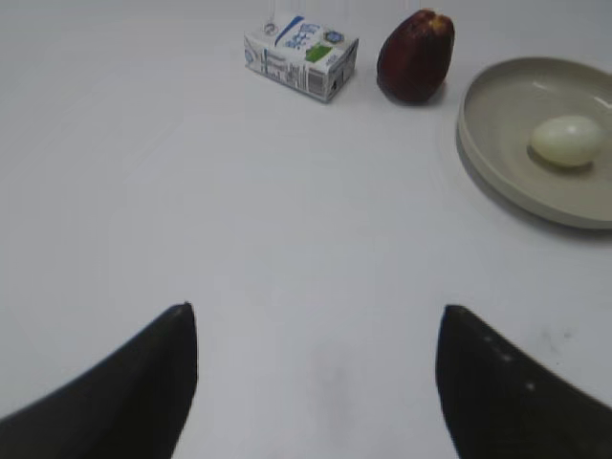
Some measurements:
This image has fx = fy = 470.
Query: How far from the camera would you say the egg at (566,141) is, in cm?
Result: It's about 43.1 centimetres away.
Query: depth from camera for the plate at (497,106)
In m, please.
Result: 0.500 metres or so.
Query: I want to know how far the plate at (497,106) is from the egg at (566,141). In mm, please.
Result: About 91 millimetres apart.
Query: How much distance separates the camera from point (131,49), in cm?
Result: The camera is 53.1 centimetres from point (131,49).
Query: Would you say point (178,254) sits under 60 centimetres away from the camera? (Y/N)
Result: Y
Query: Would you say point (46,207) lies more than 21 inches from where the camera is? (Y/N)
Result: N
